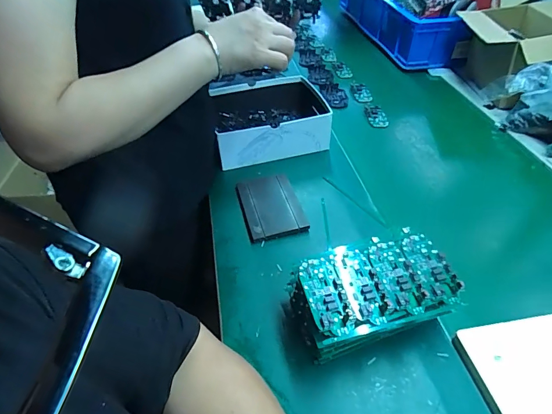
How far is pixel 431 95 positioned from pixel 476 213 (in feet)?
1.17

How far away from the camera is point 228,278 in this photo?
1.830 ft

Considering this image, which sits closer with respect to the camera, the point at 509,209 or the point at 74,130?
the point at 74,130

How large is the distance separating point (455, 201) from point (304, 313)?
69.6 centimetres

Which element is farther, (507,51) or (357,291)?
(507,51)

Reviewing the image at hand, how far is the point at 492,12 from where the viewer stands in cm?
102.5

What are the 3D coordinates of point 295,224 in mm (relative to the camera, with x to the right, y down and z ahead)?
(32, 29, 613)

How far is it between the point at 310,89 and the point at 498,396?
63.6 centimetres

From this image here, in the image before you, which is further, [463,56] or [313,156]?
[463,56]

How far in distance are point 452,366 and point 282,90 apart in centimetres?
62.9

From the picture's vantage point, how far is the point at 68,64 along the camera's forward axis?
1.145 ft

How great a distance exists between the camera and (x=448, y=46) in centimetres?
106.0

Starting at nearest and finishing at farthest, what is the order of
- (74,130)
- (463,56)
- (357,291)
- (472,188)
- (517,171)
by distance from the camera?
1. (74,130)
2. (357,291)
3. (517,171)
4. (472,188)
5. (463,56)

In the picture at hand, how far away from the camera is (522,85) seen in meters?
0.80

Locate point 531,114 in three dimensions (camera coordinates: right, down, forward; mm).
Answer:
(576, -209, 836)

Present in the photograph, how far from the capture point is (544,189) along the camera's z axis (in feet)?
2.66

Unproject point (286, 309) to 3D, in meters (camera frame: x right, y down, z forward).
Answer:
(0.015, 0.145, 0.518)

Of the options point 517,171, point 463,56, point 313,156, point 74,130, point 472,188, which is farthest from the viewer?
point 463,56

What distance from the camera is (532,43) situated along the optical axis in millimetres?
863

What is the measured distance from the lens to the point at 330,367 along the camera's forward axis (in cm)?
46.0

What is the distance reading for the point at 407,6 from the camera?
111.0cm

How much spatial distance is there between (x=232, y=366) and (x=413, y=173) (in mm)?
709

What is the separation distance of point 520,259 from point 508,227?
3.32 inches
